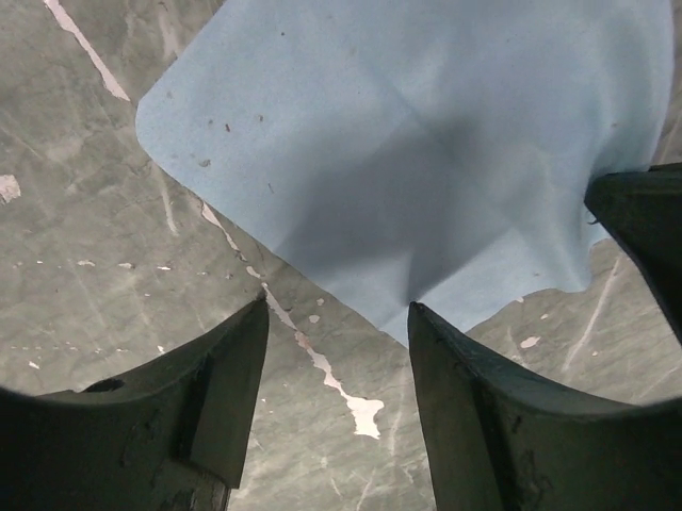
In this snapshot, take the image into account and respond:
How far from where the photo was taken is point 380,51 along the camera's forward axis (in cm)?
10.6

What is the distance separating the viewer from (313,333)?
162 mm

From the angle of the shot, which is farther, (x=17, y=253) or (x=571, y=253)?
(x=571, y=253)

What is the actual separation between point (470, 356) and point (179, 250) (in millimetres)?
93

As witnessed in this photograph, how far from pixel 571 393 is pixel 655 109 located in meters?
0.101

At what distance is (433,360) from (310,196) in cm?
5.9

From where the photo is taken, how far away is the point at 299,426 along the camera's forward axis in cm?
19.7

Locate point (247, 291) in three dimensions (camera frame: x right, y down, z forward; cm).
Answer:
(-3.2, 1.1, 14.6)

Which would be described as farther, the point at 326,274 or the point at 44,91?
the point at 326,274

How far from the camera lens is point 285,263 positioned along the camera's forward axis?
141 mm

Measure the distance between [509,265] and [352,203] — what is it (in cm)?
6.7

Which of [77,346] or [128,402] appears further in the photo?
[77,346]

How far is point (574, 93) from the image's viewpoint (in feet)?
0.389

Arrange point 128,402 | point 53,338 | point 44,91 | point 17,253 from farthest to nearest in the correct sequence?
1. point 53,338
2. point 17,253
3. point 44,91
4. point 128,402

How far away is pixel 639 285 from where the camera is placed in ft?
0.556

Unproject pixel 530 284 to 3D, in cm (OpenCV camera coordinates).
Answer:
(7.4, 1.0, 16.1)

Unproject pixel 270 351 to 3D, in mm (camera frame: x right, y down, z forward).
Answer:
(-27, 37, 164)

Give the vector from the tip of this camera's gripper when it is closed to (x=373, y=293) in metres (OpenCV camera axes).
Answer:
(0.011, -0.006, 0.004)

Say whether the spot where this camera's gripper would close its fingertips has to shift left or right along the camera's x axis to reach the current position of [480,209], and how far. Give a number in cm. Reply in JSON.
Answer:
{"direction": "right", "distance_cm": 4.5}

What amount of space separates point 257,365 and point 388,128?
0.085 meters

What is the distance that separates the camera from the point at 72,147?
0.110 metres

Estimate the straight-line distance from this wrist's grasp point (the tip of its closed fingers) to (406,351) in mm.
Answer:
42

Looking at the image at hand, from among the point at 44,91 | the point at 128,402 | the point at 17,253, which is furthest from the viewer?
the point at 17,253

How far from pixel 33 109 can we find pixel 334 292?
10.1 centimetres

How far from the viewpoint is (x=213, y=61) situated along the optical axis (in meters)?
0.102

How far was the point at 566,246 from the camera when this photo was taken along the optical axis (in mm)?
152

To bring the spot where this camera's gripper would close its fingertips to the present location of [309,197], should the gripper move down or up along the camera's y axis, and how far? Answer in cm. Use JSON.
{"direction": "up", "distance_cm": 3.7}
